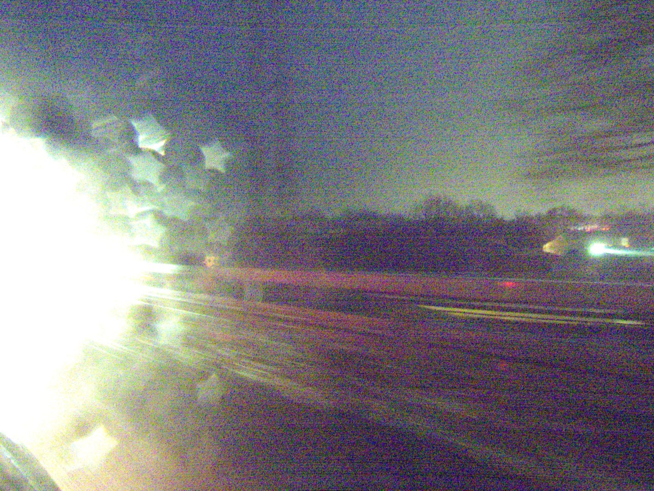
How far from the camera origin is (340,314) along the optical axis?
14852mm

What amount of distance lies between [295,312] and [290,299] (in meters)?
3.01

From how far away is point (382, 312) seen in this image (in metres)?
16.0

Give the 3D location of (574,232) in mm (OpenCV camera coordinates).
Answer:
(4508, -236, 7330)

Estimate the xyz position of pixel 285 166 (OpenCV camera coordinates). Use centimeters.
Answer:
(-195, -363, 1943)

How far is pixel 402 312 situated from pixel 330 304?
295 centimetres

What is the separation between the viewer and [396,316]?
1554 cm

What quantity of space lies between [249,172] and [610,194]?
52.7 ft

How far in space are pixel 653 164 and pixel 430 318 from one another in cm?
898

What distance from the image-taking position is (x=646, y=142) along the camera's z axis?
21.2 feet

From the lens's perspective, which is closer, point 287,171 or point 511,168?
point 511,168

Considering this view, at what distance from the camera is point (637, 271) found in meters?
2.80

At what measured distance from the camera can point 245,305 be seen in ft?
54.6

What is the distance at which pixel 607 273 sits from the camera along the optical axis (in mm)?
2893

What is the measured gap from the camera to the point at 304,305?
1634 cm

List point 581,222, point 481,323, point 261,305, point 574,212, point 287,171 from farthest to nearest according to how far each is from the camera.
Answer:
point 287,171, point 481,323, point 261,305, point 574,212, point 581,222

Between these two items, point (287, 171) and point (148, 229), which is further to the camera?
point (148, 229)

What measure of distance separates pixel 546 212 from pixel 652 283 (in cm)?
701

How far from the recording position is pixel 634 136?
20.4ft

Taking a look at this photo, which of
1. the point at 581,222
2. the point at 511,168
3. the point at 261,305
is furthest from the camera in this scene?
the point at 261,305

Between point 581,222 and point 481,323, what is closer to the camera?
point 581,222

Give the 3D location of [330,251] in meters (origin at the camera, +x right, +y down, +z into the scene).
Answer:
(0.72, 1.12, 74.08)

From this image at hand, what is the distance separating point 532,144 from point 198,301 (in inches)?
561
